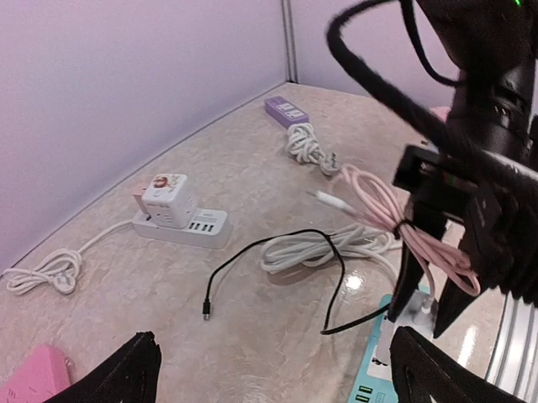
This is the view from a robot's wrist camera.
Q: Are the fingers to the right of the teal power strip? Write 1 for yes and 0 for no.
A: 0
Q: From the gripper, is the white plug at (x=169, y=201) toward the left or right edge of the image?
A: left
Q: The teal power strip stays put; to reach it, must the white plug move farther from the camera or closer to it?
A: closer
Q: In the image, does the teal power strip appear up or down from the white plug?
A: down
